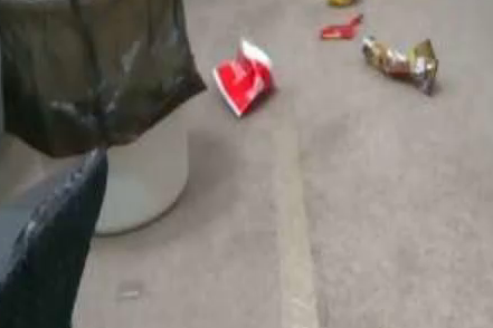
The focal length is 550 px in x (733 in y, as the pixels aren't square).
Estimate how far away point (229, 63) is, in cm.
105.0
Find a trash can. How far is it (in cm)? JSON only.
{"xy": [100, 71], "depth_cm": 63.2}
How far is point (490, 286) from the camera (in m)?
0.605
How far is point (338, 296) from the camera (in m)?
0.615
